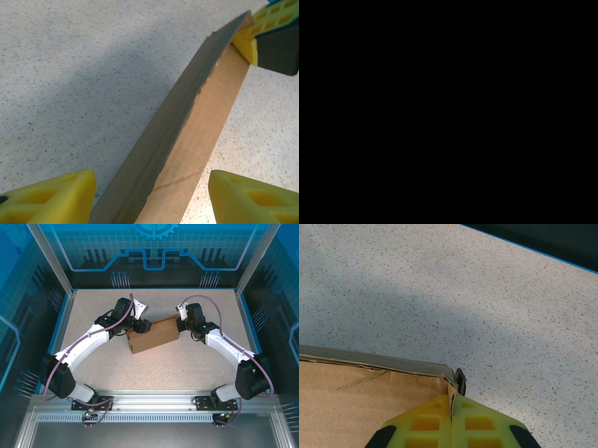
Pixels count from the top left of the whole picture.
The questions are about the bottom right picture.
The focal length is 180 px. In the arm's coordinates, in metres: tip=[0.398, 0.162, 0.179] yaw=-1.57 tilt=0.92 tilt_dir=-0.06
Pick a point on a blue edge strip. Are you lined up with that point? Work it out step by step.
Blue edge strip: at (534, 250)
Going straight down, the gripper lands at: (442, 419)
Gap right in the picture ≈ 0.196 m
Gap up in the picture ≈ 0.336 m
Picture right, in the arm's axes = (cos(yaw), sin(yaw)) = (cos(-1.57), sin(-1.57)) = (0.001, -1.000)
Picture up, in the arm's axes = (-sin(yaw), cos(yaw)) = (1.000, 0.001)
Move = gap right × picture right + gap up × picture up = 0.196 × (0.001, -1.000) + 0.336 × (1.000, 0.001) = (0.336, -0.196) m
New position = tip + move = (0.398, 0.162) + (0.336, -0.196) = (0.734, -0.034) m
Distance to move = √(0.336² + (-0.196)²) = 0.389 m
Lined up (within 0.02 m)? 0.389 ≥ 0.02, so no
